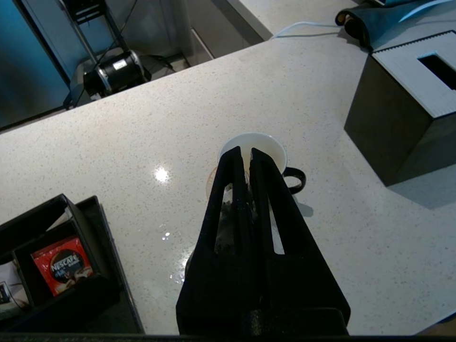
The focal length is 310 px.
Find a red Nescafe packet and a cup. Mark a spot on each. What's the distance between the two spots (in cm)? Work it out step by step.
Red Nescafe packet: pixel (61, 260), depth: about 41.2 cm
Cup: pixel (251, 139), depth: about 43.3 cm
Offset across the image: about 30.3 cm
Depth offset = 43.3 - 41.2 = 2.1 cm
Total distance = sqrt(offset across the image^2 + depth offset^2) = sqrt(30.3^2 + 2.1^2) = 30.4 cm
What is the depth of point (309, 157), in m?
0.517
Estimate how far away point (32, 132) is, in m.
0.612
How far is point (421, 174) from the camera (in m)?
0.469
